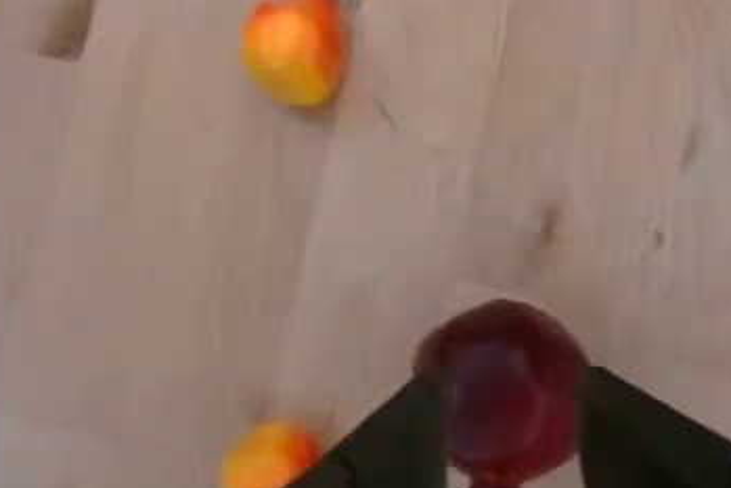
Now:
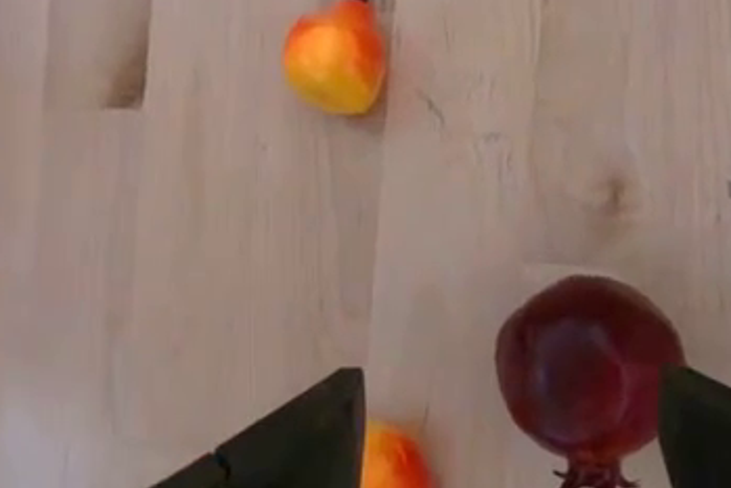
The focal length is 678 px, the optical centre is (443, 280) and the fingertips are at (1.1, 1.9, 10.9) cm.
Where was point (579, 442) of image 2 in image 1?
[484, 463]
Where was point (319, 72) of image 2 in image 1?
[276, 58]
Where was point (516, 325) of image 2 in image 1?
[438, 340]
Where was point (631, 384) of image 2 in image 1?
[544, 412]
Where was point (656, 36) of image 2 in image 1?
[609, 81]
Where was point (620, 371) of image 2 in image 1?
[534, 397]
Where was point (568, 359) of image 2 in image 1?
[486, 379]
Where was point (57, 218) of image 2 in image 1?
out of view
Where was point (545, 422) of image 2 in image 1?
[454, 438]
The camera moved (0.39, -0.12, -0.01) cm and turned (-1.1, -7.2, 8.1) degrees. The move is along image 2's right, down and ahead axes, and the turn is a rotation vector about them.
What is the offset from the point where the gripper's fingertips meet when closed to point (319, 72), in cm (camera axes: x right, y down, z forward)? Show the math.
In image 1: (276, 58)
Lens distortion: small
With the camera's turn undone = (276, 58) rotated by (1.1, 7.2, -8.1) degrees = (333, 69)
Parallax in x = 333 - 319 = 14 px
Pixels from centre = 333 - 443 = -110 px
Depth = (focal length × move right - pixels from centre × move ahead) / parallax = (678 × 0.39 - (-110) × (-0.01)) / 14 = (264.42 - 1.1) / 14 = 263.32 / 14 = 18.8 cm
Right of the camera = (x - centre x) × depth / focal length = (319 - 443) × 18.8 / 678 = -3.4 cm
Down from the camera = (y - centre y) × depth / focal length = (72 - 280) × 18.8 / 678 = -5.8 cm
Offset = (right, down, depth) - fingertips = (-3.4, -5.8, 18.8) - (1.1, 1.9, 10.9) = (-4.5, -7.7, 7.9) cm
Between the fingers? no
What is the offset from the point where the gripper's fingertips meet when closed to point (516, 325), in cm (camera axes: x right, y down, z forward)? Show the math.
In image 1: (438, 340)
Lens distortion: small
With the camera's turn undone = (438, 340) rotated by (1.1, 7.2, -8.1) degrees = (531, 321)
Parallax in x = 531 - 516 = 15 px
Pixels from centre = 531 - 443 = 88 px
Depth = (focal length × move right - pixels from centre × move ahead) / parallax = (678 × 0.39 - 88 × (-0.01)) / 15 = (264.42 - (-0.88)) / 15 = 265.3 / 15 = 17.7 cm
Right of the camera = (x - centre x) × depth / focal length = (516 - 443) × 17.7 / 678 = 1.9 cm
Down from the camera = (y - centre y) × depth / focal length = (325 - 280) × 17.7 / 678 = 1.2 cm
Offset = (right, down, depth) - fingertips = (1.9, 1.2, 17.7) - (1.1, 1.9, 10.9) = (0.8, -0.7, 6.8) cm
Between the fingers? no
